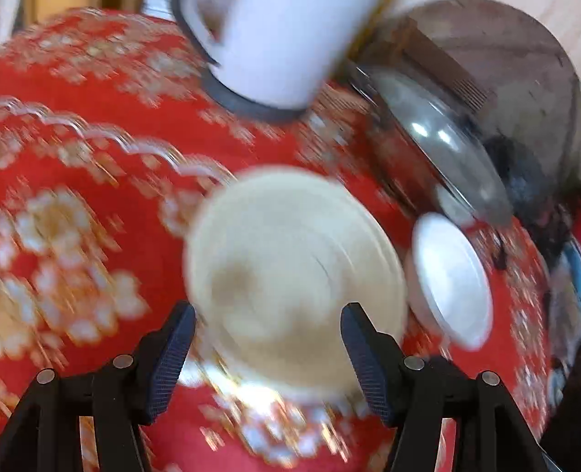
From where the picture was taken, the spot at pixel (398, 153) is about 27.4 cm away.
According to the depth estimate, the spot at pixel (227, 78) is 24.9 cm from the camera.
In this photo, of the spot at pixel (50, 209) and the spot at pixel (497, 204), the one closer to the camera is the spot at pixel (50, 209).
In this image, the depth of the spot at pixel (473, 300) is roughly 25.5 cm.
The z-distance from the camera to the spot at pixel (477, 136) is 28.7 cm.
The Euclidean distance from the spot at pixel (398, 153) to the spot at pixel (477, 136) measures 13.4 cm.
